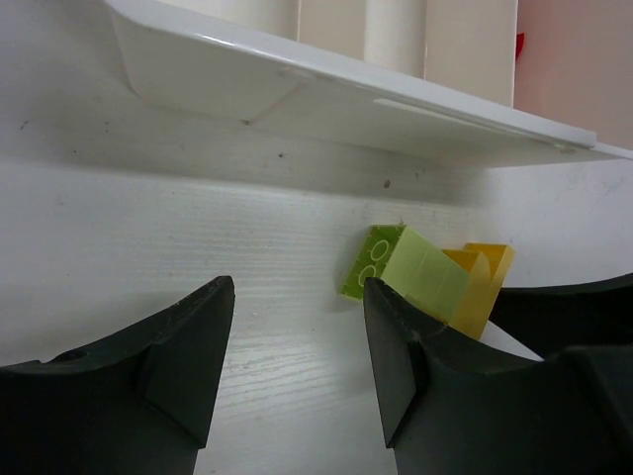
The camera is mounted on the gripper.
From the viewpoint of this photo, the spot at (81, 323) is 16 cm away.
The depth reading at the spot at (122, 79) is 17 cm.
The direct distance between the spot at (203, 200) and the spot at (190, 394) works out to 11 cm.
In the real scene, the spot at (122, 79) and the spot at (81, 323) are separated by 11 cm, point to point.
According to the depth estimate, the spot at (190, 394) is 10 cm from the camera.
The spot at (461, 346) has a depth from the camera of 8 cm.
